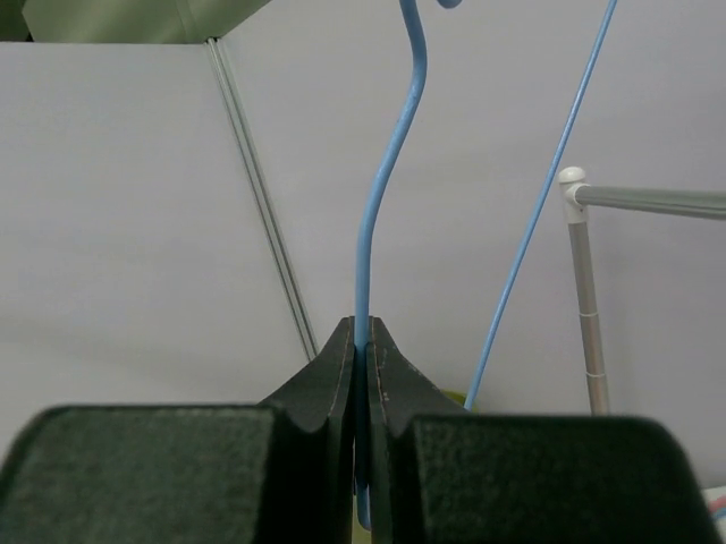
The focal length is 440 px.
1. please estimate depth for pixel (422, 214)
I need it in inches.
31.9
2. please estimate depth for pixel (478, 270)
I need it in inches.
30.6
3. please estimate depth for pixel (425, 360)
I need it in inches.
36.6
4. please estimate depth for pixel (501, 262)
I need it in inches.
29.3
